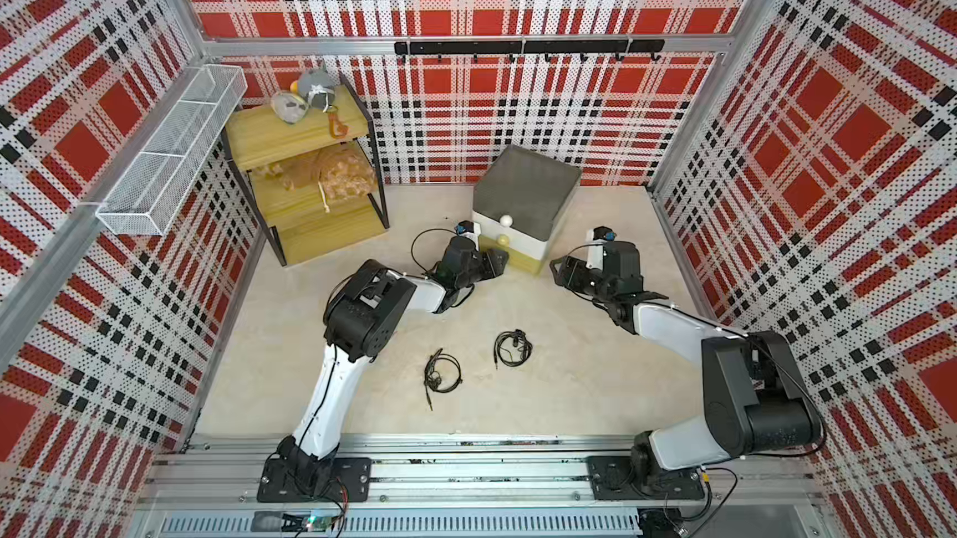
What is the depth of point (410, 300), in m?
0.618
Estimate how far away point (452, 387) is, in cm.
85.1
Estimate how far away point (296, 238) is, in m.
1.114
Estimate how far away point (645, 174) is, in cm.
124.5
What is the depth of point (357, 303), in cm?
61.7
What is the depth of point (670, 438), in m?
0.611
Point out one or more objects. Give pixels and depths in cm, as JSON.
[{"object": "brown plush toy", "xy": [342, 172], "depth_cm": 89.9}, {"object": "orange carabiner clip", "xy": [343, 131], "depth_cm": 87.0}, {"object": "wooden three-tier shelf", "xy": [311, 190], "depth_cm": 96.8}]
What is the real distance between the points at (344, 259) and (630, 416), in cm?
76.7
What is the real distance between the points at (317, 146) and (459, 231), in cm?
36.7
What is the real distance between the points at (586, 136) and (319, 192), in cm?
74.9
